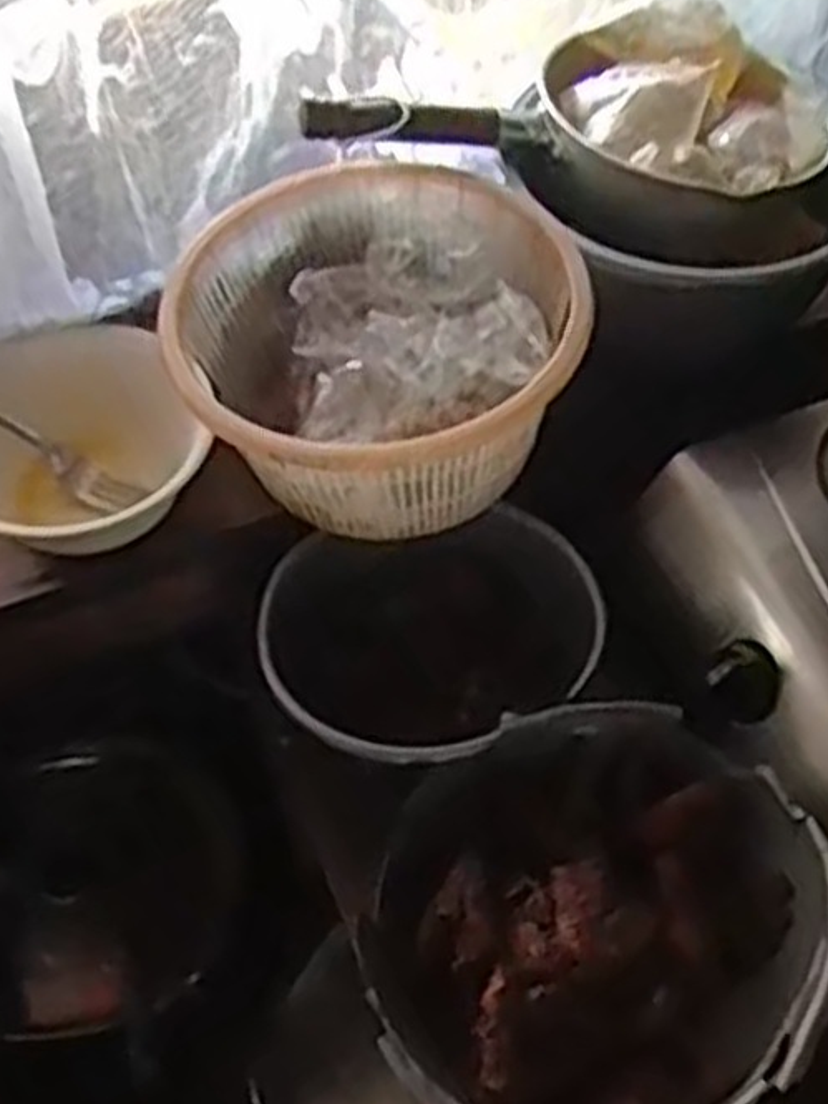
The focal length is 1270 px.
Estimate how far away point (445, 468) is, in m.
0.66
